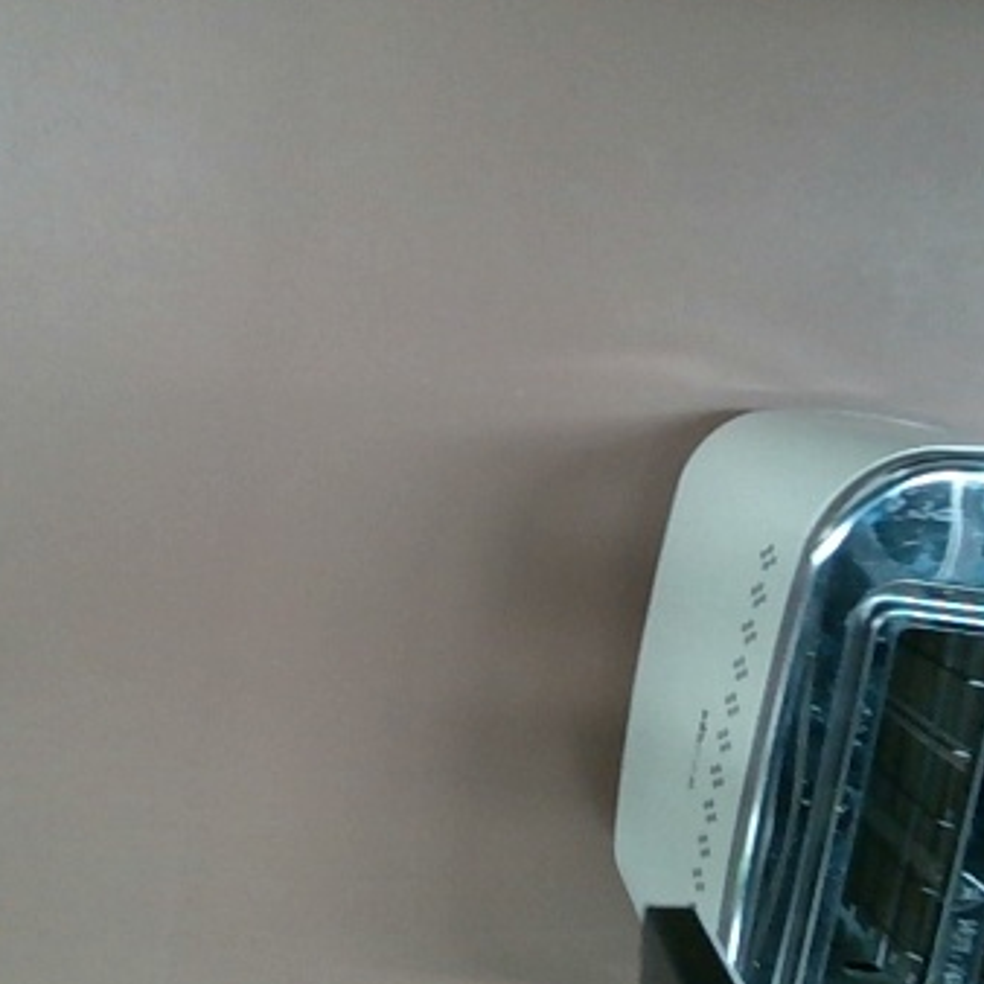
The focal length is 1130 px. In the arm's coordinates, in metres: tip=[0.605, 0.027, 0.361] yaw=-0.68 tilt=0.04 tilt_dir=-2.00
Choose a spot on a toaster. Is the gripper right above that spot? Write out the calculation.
Toaster: at (941, 752)
Where the gripper would land: (355, 530)
Gap right in the image ≈ 0.196 m
Gap up in the image ≈ -0.051 m
Image right, in the arm's axes = (cos(yaw), sin(yaw)) = (cos(-0.68), sin(-0.68)) = (0.778, -0.629)
Image up, in the arm's axes = (-sin(yaw), cos(yaw)) = (0.629, 0.778)
Move = gap right × image right + gap up × image up = 0.196 × (0.778, -0.629) + (-0.051) × (0.629, 0.778) = (0.120, -0.163) m
Goal = tip + move = (0.605, 0.027) + (0.120, -0.163) = (0.725, -0.136) m
Length of the move = √(0.120² + (-0.163)²) = 0.202 m
Lined up (within 0.02 m)? 0.202 ≥ 0.02, so no
